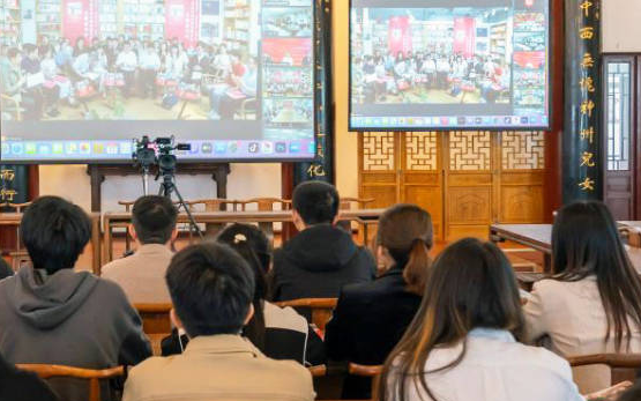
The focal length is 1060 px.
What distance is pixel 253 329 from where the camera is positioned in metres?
2.79

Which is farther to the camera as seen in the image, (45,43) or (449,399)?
(45,43)

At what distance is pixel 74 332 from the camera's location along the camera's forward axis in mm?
2926

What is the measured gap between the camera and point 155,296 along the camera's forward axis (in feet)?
12.8

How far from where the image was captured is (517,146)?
10.1m

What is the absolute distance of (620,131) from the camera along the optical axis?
983 centimetres

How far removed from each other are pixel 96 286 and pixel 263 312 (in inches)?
19.2

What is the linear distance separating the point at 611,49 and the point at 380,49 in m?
2.18

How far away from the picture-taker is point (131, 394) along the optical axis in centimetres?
207

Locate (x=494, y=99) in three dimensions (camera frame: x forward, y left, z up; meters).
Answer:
(9.36, -1.52, 0.88)

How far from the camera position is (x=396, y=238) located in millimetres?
3286

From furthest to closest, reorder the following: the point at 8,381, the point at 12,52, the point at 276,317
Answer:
the point at 12,52
the point at 276,317
the point at 8,381

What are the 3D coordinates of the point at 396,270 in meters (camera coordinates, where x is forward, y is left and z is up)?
(3.19, -0.23, -0.21)

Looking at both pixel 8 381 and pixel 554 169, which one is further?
pixel 554 169

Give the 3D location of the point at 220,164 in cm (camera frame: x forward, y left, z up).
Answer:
(932, 89, 32)

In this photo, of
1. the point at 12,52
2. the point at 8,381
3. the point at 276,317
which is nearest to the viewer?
the point at 8,381

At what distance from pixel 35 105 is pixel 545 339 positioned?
642 cm

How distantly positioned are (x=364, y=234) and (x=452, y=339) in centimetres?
607

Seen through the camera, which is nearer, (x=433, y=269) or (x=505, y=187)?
(x=433, y=269)

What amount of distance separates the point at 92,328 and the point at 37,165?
6502mm

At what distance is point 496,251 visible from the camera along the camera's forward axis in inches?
90.3

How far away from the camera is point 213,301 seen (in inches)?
83.9

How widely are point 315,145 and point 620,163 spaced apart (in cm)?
292
